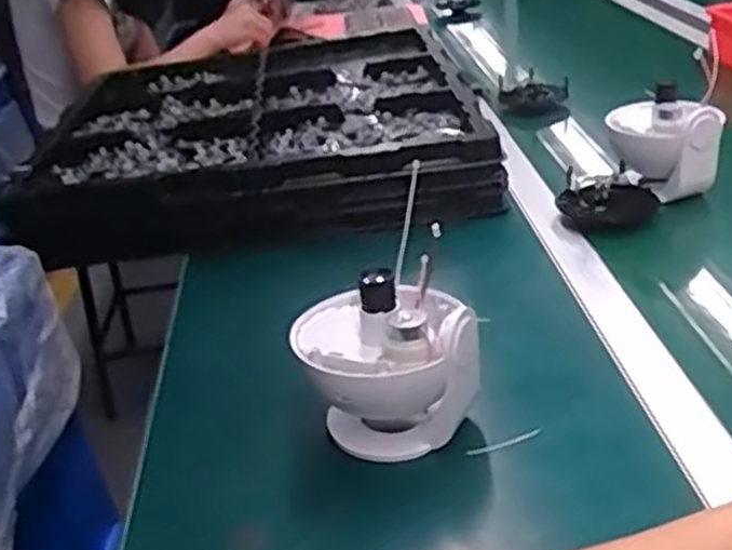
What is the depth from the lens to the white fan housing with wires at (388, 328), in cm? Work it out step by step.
Edges: (417, 162), (375, 462)
Physical size across the line of sight ~ 20.5 cm
Size in pixels = sqrt((417 - 375)**2 + (462 - 162)**2) = 303 px
Focal length ~ 820 px
Distance = focal length * physical size / size in pixels = 820 * 20.5 / 303 = 55.5 cm
